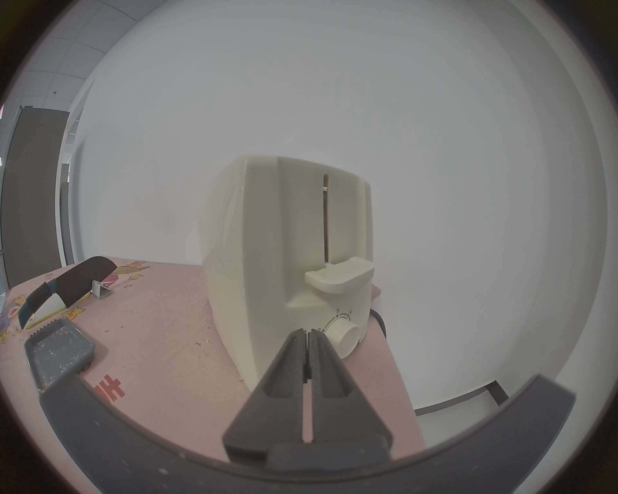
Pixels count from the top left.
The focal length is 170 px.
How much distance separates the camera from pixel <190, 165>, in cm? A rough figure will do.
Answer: 37 centimetres or so.
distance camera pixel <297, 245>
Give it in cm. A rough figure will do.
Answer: Its depth is about 9 centimetres.
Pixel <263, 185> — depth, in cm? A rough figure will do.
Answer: Somewhere near 8 centimetres.
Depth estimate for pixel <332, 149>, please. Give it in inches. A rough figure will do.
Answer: The depth is 13 inches.
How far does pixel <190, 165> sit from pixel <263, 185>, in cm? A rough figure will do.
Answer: Roughly 46 centimetres in a straight line.
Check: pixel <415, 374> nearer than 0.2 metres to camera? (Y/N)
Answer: N
